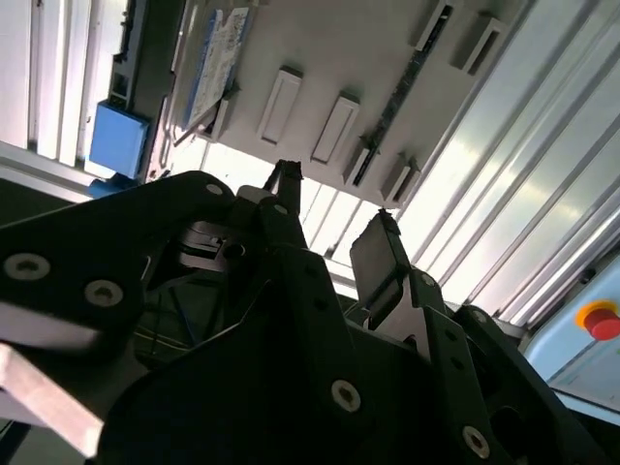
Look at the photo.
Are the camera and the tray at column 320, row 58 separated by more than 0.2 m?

yes

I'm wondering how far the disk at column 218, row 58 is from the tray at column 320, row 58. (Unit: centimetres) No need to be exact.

9

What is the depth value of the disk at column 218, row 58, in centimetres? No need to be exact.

21

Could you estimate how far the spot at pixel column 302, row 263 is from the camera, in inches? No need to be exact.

4

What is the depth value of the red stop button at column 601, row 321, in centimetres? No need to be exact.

34

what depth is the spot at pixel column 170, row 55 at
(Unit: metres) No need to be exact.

0.14

